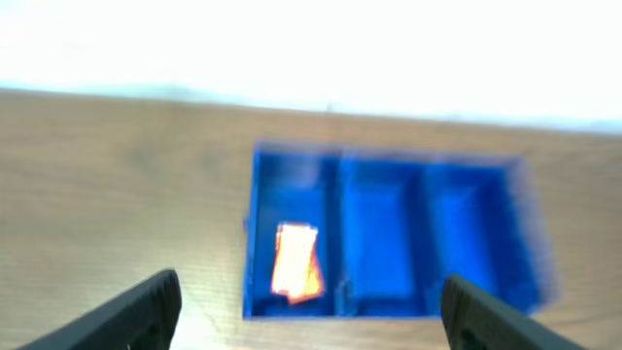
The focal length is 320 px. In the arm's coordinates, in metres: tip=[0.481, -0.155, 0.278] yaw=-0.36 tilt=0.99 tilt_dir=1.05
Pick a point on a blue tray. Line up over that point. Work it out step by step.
Blue tray: at (422, 217)
Where the gripper would land: (258, 331)
Error right in the picture: about 0.176 m
Error up in the picture: about 0.127 m
Picture right, in the arm's axes = (cos(yaw), sin(yaw)) = (cos(-0.36), sin(-0.36)) = (0.936, -0.352)
Picture up, in the arm's axes = (-sin(yaw), cos(yaw)) = (0.352, 0.936)
Move = error right * picture right + error up * picture up = 0.176 * (0.936, -0.352) + 0.127 * (0.352, 0.936) = (0.209, 0.057) m
New position = tip + move = (0.481, -0.155) + (0.209, 0.057) = (0.690, -0.098) m
Distance to move = sqrt(0.209^2 + 0.057^2) = 0.217 m
Lined up before the move (within 0.02 m)? 0.217 >= 0.02, so no
